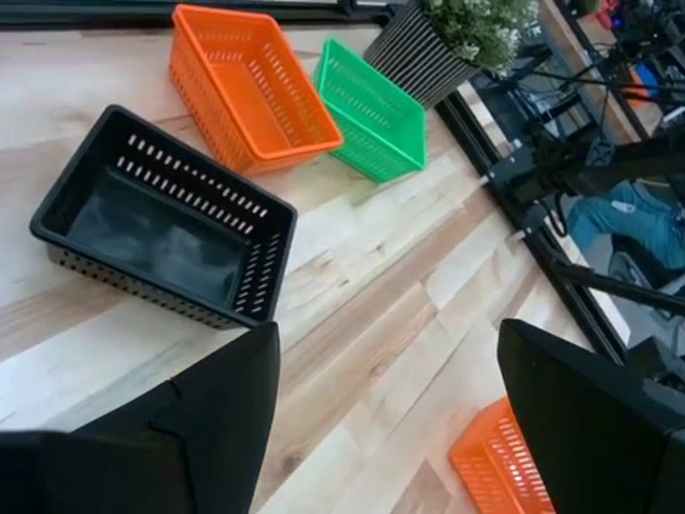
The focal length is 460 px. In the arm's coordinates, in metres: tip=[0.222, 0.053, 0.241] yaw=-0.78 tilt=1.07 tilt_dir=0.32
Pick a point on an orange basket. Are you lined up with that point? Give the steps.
Orange basket: at (251, 100)
Where the gripper would land if lowered vertically: (95, 464)
Error right in the image ≈ 0.055 m
Error up in the image ≈ 0.355 m
Image right, in the arm's axes = (cos(yaw), sin(yaw)) = (cos(-0.78), sin(-0.78)) = (0.711, -0.703)
Image up, in the arm's axes = (-sin(yaw), cos(yaw)) = (0.703, 0.711)
Move = error right × image right + error up × image up = 0.055 × (0.711, -0.703) + 0.355 × (0.703, 0.711) = (0.289, 0.214) m
New position = tip + move = (0.222, 0.053) + (0.289, 0.214) = (0.511, 0.267) m
Distance to move = √(0.289² + 0.214²) = 0.360 m
Lined up (within 0.02 m)? 0.360 ≥ 0.02, so no
